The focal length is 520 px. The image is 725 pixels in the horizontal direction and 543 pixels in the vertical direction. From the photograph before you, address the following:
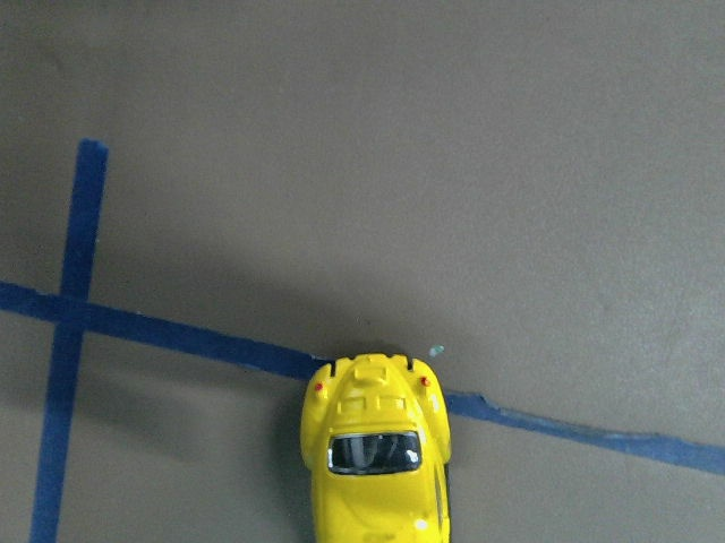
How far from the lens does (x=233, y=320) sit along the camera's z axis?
17.9 cm

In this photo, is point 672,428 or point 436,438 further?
point 672,428

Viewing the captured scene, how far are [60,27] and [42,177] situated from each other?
1.89 inches

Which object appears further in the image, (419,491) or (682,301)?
(682,301)

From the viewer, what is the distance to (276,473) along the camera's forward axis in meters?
0.187

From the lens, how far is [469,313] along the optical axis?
0.176 meters

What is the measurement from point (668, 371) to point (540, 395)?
44mm

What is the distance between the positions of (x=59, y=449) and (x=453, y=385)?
143 millimetres

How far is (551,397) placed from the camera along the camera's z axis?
0.180 meters

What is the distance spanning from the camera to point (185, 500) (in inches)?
7.47

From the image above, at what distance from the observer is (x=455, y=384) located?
0.180 m

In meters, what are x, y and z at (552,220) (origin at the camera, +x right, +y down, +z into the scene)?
(0.061, -0.016, 0.171)

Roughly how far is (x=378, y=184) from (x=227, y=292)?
0.063 m

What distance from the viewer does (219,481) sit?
188 millimetres

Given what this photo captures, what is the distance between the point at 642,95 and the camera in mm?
164

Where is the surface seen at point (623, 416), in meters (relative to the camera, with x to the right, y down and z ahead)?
(0.089, 0.051, 0.180)

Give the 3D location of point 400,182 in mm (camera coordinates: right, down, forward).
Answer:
(12, -28, 170)

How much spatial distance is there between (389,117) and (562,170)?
5.8 cm

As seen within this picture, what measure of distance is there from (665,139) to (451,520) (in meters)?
0.148

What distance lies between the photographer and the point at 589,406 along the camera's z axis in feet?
0.591
